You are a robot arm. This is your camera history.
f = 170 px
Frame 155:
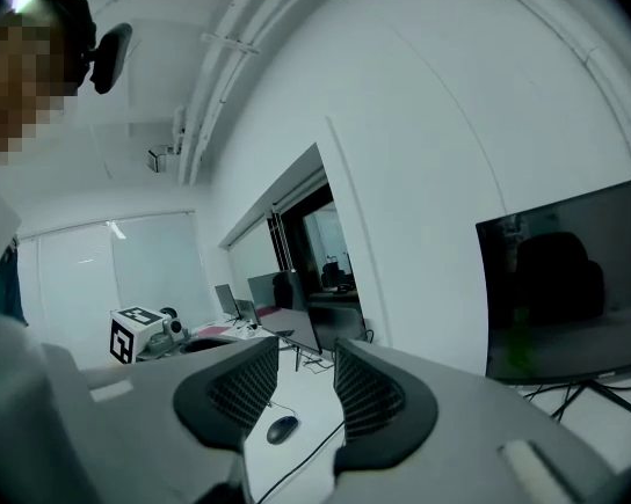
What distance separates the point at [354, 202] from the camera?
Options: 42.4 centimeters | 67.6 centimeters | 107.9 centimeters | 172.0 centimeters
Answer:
67.6 centimeters
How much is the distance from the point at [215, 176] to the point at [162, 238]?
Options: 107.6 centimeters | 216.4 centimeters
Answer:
107.6 centimeters
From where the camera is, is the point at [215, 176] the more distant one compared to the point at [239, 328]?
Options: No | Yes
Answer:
Yes
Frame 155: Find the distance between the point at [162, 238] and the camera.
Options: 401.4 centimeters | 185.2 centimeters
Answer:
185.2 centimeters
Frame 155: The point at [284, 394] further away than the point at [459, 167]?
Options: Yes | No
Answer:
Yes
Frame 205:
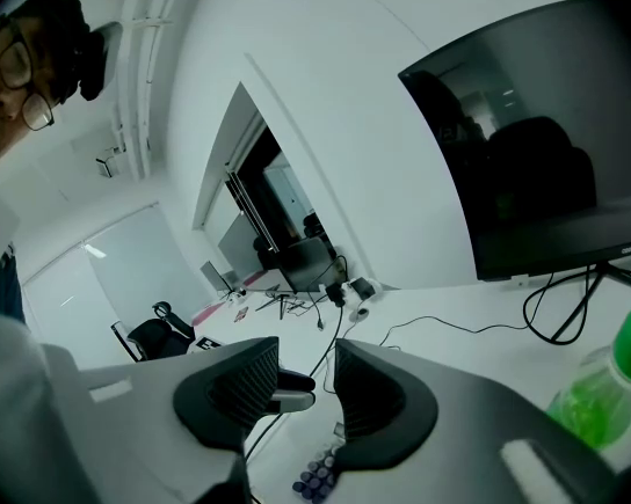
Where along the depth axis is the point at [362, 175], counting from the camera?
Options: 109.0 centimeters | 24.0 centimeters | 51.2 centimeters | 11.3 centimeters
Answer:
51.2 centimeters
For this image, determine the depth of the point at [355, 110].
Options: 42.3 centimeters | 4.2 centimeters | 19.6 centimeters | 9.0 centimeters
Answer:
42.3 centimeters
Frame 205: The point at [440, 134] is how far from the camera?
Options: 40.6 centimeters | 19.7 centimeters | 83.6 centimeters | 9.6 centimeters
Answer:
19.7 centimeters
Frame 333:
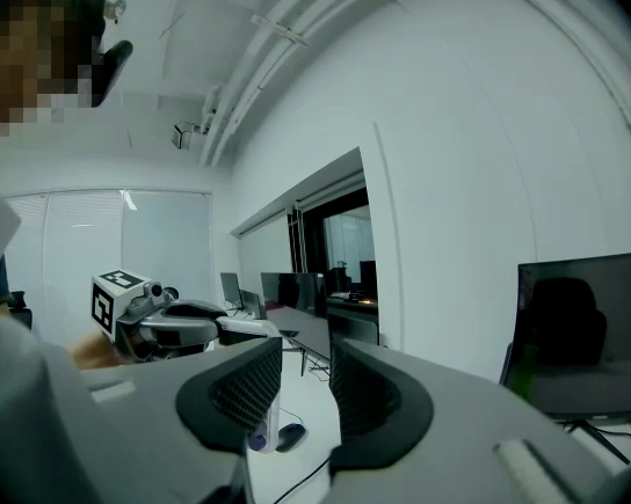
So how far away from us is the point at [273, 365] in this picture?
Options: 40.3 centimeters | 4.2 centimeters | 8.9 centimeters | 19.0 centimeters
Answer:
8.9 centimeters
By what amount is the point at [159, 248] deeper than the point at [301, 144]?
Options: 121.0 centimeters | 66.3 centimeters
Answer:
66.3 centimeters
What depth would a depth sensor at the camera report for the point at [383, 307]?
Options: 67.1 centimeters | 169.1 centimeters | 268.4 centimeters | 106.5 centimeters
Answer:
67.1 centimeters
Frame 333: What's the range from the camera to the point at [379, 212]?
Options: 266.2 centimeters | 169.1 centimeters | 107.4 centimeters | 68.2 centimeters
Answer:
68.2 centimeters
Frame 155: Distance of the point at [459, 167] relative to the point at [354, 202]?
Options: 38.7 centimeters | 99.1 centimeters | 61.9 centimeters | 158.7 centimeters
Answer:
38.7 centimeters
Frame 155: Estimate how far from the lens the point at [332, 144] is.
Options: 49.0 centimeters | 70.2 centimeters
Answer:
70.2 centimeters
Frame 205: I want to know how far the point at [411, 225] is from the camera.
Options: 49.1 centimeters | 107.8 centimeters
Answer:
49.1 centimeters
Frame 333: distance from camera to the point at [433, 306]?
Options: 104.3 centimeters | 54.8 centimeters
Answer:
54.8 centimeters
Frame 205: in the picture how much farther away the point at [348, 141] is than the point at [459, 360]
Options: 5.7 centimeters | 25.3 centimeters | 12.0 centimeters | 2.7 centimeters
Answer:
25.3 centimeters
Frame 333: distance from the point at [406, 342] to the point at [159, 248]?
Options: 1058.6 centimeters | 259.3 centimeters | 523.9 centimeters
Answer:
259.3 centimeters
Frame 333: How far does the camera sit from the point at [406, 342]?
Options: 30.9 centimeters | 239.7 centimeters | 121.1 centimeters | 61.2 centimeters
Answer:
61.2 centimeters
